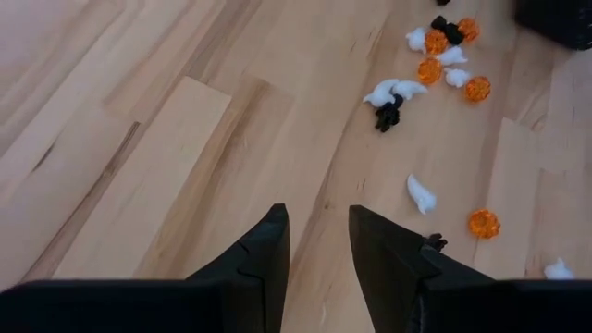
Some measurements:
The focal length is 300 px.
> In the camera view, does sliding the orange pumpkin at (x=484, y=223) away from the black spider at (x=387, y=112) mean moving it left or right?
right
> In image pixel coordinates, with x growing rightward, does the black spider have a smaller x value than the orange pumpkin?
yes
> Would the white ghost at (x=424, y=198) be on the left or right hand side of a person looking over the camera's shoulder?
right
